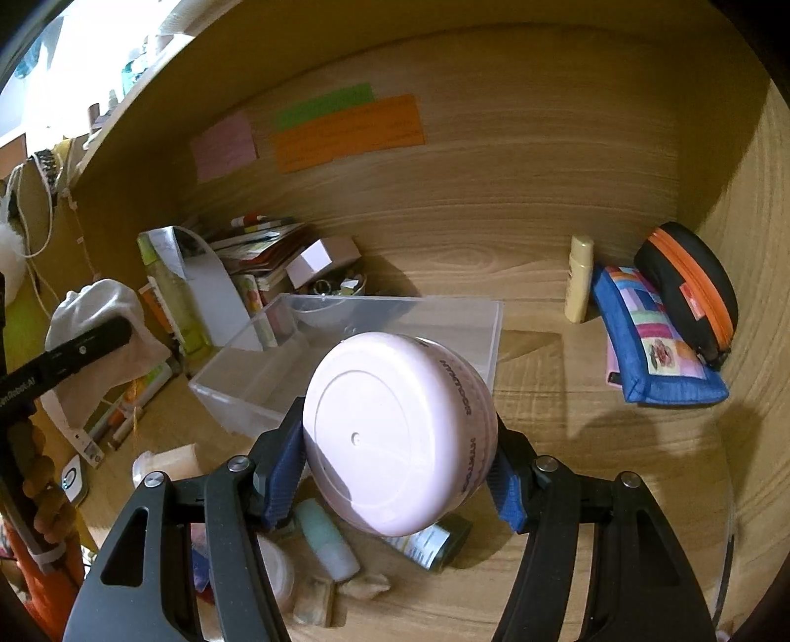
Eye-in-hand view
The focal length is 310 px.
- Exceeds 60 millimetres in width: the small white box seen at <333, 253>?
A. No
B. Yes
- A
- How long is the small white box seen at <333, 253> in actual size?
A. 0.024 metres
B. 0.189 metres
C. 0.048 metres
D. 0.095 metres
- D
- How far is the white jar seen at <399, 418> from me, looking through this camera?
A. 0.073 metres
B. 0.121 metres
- A
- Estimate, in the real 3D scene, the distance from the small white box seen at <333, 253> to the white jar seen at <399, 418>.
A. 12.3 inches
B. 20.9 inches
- A
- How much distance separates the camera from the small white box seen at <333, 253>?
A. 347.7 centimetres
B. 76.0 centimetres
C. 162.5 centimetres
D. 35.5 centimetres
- D
